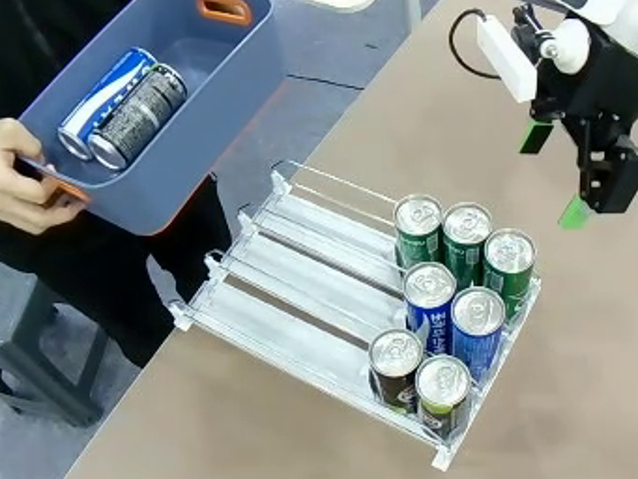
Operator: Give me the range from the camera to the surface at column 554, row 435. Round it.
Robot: I'd say 68 centimetres.
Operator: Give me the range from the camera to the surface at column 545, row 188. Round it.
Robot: I'd say 85 centimetres.
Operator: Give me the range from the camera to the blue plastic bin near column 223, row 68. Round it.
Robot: I'd say 65 centimetres.
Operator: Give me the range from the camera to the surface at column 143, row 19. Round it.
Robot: I'd say 74 centimetres.
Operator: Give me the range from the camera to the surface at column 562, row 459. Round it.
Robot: I'd say 66 centimetres.
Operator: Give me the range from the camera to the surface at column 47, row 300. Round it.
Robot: I'd say 156 centimetres.
